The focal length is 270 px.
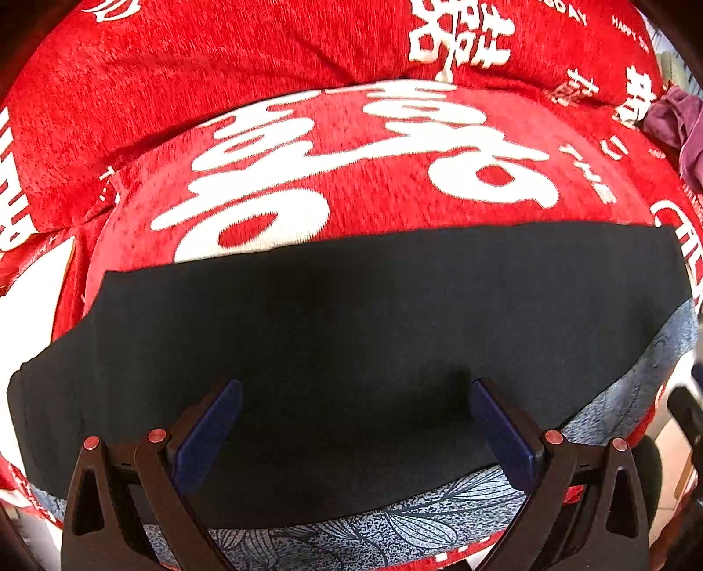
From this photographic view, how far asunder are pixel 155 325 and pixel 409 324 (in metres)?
0.138

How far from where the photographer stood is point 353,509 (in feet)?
0.318

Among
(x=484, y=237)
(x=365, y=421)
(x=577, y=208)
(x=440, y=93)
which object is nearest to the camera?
(x=365, y=421)

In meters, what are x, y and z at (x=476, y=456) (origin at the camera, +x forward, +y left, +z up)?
(0.103, -0.057, -0.074)

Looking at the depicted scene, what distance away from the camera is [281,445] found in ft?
0.351

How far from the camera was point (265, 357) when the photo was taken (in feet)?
0.391

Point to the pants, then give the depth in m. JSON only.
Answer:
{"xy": [374, 334], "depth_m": 0.121}

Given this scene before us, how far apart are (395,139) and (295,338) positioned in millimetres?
194

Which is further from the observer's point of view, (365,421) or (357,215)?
(357,215)

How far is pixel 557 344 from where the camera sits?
0.374ft

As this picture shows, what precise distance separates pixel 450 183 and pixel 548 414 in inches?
6.58

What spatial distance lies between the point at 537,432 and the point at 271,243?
0.172 meters

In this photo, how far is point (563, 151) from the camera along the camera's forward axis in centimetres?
21.3

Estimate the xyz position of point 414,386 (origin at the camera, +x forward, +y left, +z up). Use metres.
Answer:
(0.114, -0.027, -0.039)

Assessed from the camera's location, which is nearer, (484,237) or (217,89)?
(484,237)

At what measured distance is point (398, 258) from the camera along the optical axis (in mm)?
129

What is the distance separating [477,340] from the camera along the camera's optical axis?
0.385 ft

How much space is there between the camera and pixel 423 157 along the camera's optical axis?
7.74 inches
